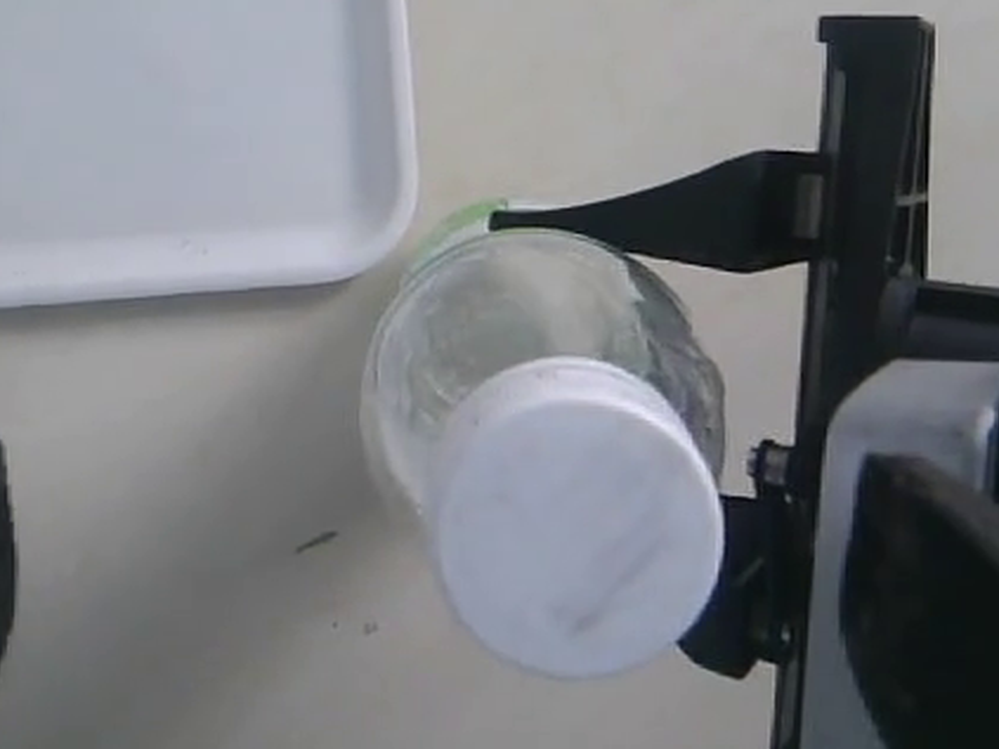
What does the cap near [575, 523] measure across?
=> The cap near [575, 523]: about 3.7 centimeters.
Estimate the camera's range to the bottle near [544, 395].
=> The depth is 14.8 centimeters.
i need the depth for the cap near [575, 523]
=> Depth: 14.7 centimeters.
